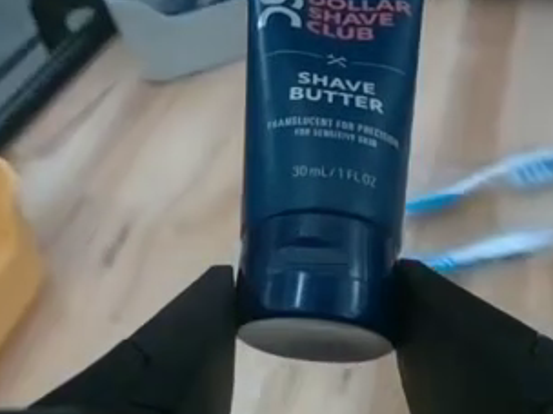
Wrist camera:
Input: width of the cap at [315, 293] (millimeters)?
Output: Around 25 mm.
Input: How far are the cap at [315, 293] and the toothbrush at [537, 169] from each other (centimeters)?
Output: Around 30.9 cm.
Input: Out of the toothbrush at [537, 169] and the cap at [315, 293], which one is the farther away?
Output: The toothbrush.
